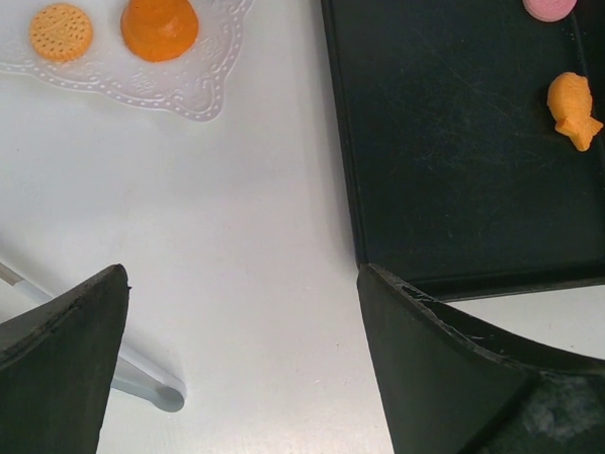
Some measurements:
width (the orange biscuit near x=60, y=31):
5.0 cm.
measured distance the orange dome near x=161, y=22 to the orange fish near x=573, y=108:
33.4 cm.
